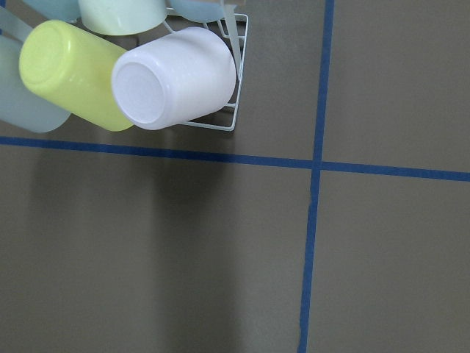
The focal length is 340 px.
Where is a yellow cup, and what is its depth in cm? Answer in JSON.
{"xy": [67, 62], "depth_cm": 23.7}
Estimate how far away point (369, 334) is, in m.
0.370
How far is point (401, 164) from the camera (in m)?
0.376
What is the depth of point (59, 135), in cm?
40.3
